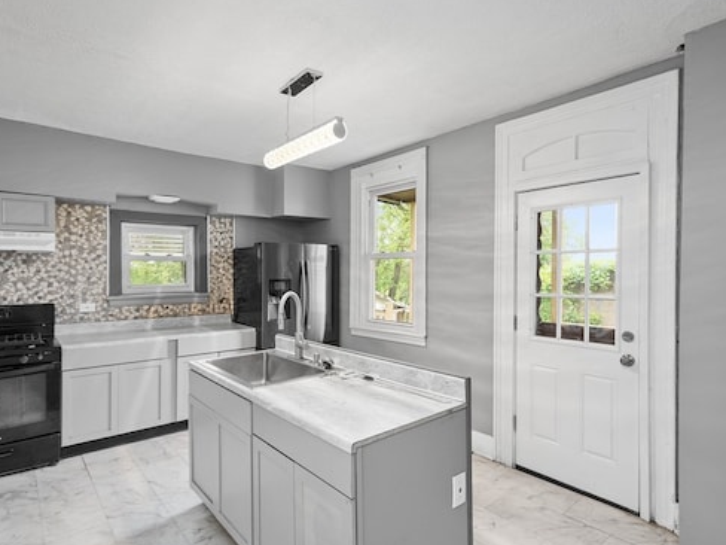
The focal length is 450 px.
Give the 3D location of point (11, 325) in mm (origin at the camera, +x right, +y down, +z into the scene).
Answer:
(-2582, 389, 3349)

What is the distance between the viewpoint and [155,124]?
11.3 feet

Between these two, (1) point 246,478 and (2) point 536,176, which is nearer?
(1) point 246,478

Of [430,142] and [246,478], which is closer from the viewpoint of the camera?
[246,478]

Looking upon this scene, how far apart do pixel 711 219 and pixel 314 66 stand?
213 centimetres

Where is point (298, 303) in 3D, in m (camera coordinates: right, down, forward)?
(-0.35, 0.17, 2.45)

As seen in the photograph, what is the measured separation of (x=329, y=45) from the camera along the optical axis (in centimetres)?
226

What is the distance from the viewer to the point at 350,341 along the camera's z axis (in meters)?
4.70

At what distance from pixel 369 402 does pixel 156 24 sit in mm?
1948

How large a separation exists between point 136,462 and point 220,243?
2.25 m

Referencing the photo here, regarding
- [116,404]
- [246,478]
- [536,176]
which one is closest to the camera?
[246,478]

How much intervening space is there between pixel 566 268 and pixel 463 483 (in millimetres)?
1690

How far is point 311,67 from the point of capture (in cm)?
250

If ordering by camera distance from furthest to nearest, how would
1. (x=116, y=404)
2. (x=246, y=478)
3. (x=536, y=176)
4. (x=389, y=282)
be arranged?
(x=389, y=282) > (x=116, y=404) > (x=536, y=176) > (x=246, y=478)

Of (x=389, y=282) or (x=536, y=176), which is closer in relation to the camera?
(x=536, y=176)

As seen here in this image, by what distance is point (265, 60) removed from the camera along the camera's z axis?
7.92 feet

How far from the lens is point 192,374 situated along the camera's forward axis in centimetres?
261

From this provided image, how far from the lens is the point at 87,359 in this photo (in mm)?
3488

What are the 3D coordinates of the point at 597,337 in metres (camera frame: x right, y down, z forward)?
(1.45, 0.40, 2.75)

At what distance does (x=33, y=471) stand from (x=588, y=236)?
161 inches

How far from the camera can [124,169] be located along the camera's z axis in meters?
3.89

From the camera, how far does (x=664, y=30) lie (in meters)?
2.13

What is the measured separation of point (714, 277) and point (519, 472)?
1.82 m
